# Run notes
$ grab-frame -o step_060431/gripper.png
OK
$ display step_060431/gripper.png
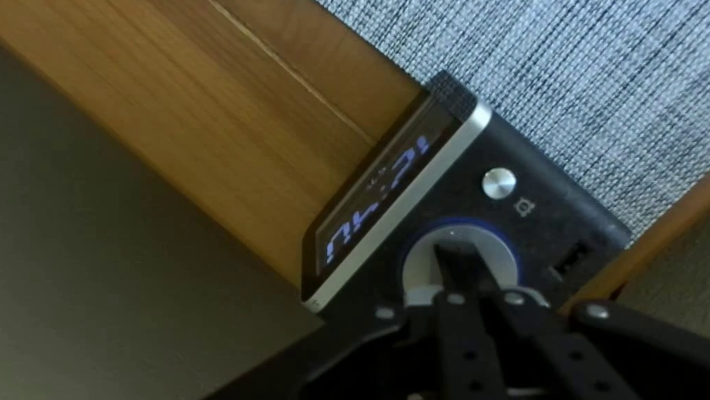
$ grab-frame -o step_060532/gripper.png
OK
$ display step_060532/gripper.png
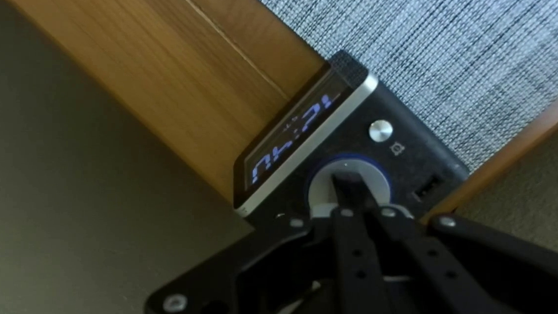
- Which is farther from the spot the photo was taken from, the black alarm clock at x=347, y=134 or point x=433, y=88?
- Point x=433, y=88.
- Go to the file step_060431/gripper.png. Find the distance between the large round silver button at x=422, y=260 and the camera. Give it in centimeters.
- Around 17.2 centimetres.
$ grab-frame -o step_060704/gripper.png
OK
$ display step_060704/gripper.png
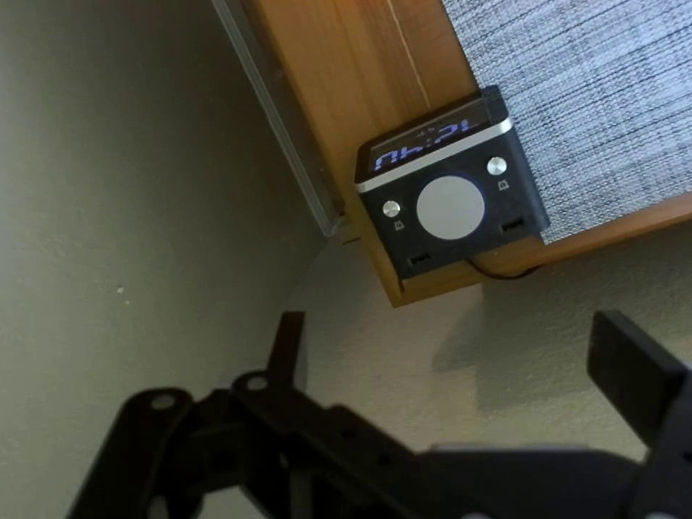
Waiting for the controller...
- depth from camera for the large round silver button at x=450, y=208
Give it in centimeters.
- Around 30.7 centimetres.
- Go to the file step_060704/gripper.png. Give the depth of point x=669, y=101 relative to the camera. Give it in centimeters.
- Around 32.2 centimetres.
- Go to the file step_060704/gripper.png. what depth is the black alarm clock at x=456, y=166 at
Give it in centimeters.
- Around 30.0 centimetres.
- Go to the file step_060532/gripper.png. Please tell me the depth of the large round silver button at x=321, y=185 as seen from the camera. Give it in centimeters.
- Around 17.2 centimetres.
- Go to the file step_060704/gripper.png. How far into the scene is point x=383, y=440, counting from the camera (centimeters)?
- Around 9.0 centimetres.
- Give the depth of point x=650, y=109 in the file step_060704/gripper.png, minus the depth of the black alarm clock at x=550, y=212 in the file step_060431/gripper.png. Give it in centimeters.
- 16.1 centimetres.
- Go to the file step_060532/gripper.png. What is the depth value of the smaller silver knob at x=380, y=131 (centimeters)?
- Around 16.5 centimetres.
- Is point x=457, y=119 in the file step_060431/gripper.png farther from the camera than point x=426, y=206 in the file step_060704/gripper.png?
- No.
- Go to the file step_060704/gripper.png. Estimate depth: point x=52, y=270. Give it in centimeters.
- Around 44.1 centimetres.
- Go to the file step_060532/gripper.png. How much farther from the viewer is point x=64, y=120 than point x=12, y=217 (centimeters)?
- Around 12.5 centimetres.
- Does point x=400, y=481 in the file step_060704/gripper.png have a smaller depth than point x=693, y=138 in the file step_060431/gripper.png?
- Yes.
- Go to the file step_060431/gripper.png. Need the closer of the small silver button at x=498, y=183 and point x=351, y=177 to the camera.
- The small silver button at x=498, y=183.
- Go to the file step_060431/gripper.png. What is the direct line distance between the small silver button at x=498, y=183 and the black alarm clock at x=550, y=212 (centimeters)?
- Around 2.0 centimetres.
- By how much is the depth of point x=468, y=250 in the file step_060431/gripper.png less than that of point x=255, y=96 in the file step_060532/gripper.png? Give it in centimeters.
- 7.4 centimetres.
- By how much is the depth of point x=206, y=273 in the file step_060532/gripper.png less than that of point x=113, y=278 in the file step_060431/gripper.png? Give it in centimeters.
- 38.9 centimetres.
